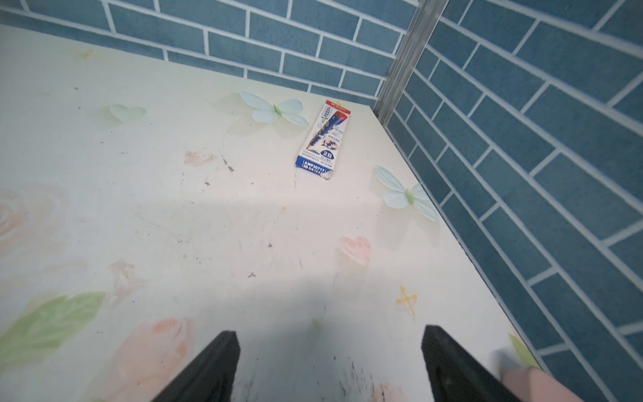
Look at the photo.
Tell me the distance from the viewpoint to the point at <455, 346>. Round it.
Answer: 8 cm
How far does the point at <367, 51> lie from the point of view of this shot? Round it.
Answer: 46 cm
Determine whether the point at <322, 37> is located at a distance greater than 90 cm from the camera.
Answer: no
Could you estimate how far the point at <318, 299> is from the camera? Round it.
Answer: 19 cm
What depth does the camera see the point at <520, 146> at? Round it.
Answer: 29 cm
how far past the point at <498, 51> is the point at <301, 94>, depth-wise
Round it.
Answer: 11 cm
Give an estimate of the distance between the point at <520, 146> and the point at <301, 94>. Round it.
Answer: 35 cm
